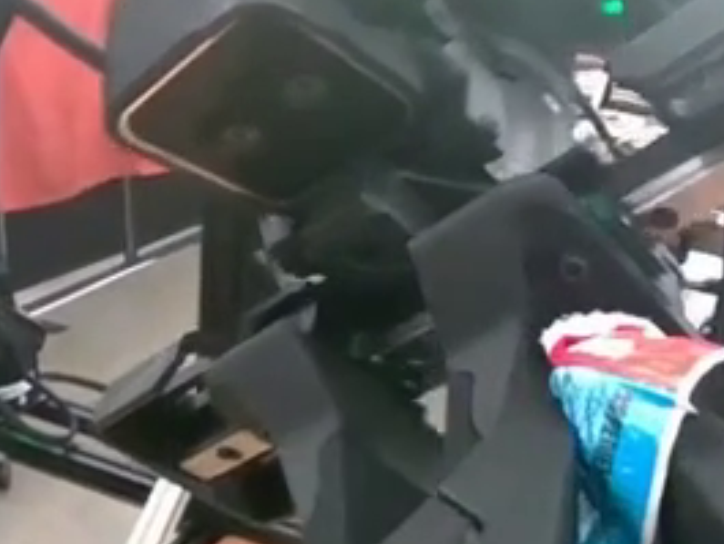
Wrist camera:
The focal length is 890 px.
The point at x=58, y=321 lies at roughly 3.1 m from the camera.
The distance from the camera to the point at x=162, y=203 comes out to 3.7 m.
Between the point at x=113, y=288 and the point at x=23, y=99, the nearer to the camera turns out to be the point at x=23, y=99.
Going straight from the point at x=162, y=203 to the point at x=58, y=321 covers 0.8 m.
